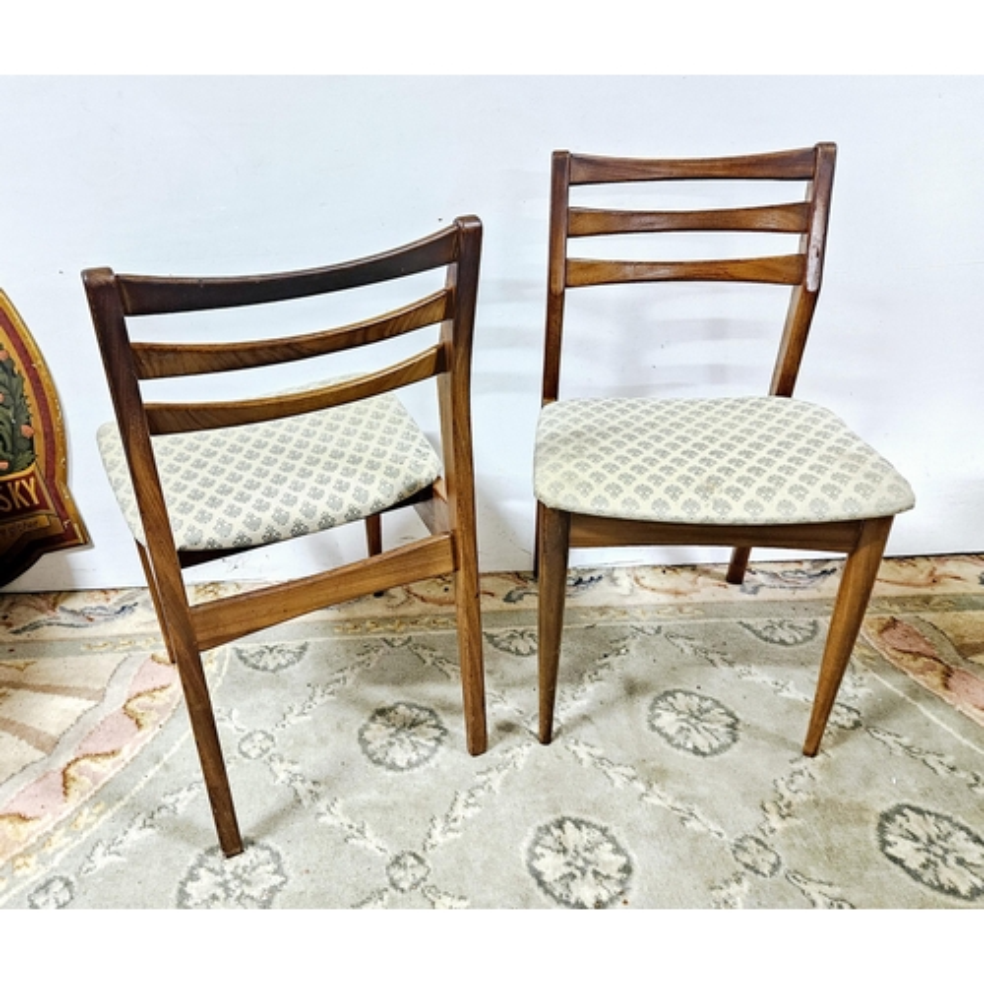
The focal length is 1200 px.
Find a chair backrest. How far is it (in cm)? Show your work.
Location: (280, 351)
Edges: (107, 374), (473, 315)
Apparent span = sqrt((473 - 107)^2 + (374 - 315)^2) = 371 px
Actual span: about 41.7 cm
Depth = focal length * actual span / apparent span = 1200 * 41.7 / 371 = 134.9 cm
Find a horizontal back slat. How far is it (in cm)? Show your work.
Location: (282, 284)
Edges: (124, 304), (455, 256)
Apparent span = sqrt((455 - 124)^2 + (304 - 256)^2) = 334 px
Actual span: about 36.0 cm
Depth = focal length * actual span / apparent span = 1200 * 36.0 / 334 = 129.3 cm
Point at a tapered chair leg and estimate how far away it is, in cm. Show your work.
Location: (847, 622)
Edges: (807, 754), (880, 518)
Apparent span = sqrt((880 - 807)^2 + (754 - 518)^2) = 247 px
Actual span: about 33.9 cm
Depth = focal length * actual span / apparent span = 1200 * 33.9 / 247 = 164.7 cm
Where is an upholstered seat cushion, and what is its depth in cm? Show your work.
Location: (711, 461)
Edges: (538, 453), (908, 485)
Apparent span = sqrt((908 - 538)^2 + (485 - 453)^2) = 371 px
Actual span: about 50.2 cm
Depth = focal length * actual span / apparent span = 1200 * 50.2 / 371 = 162.4 cm
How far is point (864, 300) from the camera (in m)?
2.003
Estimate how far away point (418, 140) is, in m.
1.821
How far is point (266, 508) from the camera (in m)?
1.536
